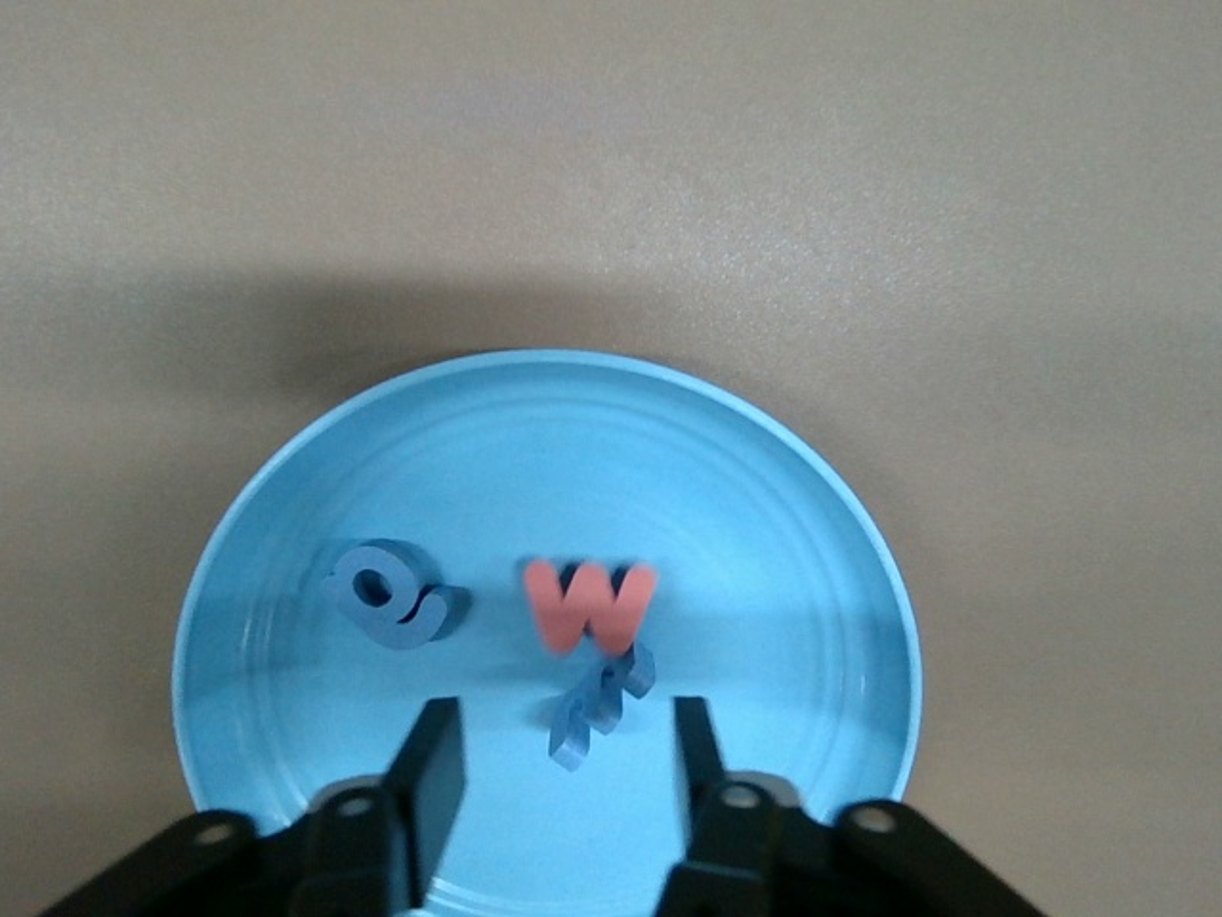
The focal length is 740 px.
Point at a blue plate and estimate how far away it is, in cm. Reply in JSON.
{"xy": [493, 459], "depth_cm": 20.0}
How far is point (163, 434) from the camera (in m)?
0.199
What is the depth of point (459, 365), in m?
0.172
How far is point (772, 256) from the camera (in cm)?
19.4
